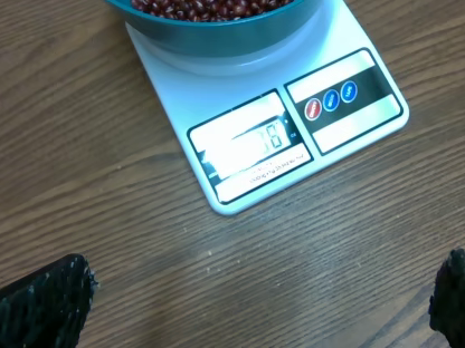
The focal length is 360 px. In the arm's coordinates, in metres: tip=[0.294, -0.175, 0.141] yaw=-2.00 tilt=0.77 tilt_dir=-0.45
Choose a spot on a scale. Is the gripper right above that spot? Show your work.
Scale: at (280, 108)
Going straight down, the gripper lands at: (263, 271)
Offset right in the image ≈ 0.009 m
Offset up in the image ≈ 0.104 m
Image right, in the arm's axes = (cos(yaw), sin(yaw)) = (cos(-2.00), sin(-2.00)) = (-0.416, -0.909)
Image up, in the arm's axes = (-sin(yaw), cos(yaw)) = (0.909, -0.416)
Move = offset right × image right + offset up × image up = 0.009 × (-0.416, -0.909) + 0.104 × (0.909, -0.416) = (0.091, -0.051) m
Goal = tip + move = (0.294, -0.175) + (0.091, -0.051) = (0.385, -0.226) m
Distance to move = √(0.091² + (-0.051)²) = 0.104 m
Lined up (within 0.02 m)? 0.104 ≥ 0.02, so no
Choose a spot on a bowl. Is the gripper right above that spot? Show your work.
Bowl: at (212, 39)
Going straight down, the gripper lands at: (263, 271)
Offset right in the image ≈ -0.028 m
Offset up in the image ≈ 0.114 m
Image right, in the arm's axes = (cos(yaw), sin(yaw)) = (cos(-2.00), sin(-2.00)) = (-0.416, -0.909)
Image up, in the arm's axes = (-sin(yaw), cos(yaw)) = (0.909, -0.416)
Move = offset right × image right + offset up × image up = -0.028 × (-0.416, -0.909) + 0.114 × (0.909, -0.416) = (0.115, -0.022) m
Goal = tip + move = (0.294, -0.175) + (0.115, -0.022) = (0.409, -0.197) m
Distance to move = √(0.115² + (-0.022)²) = 0.117 m
Lined up (within 0.02 m)? 0.117 ≥ 0.02, so no
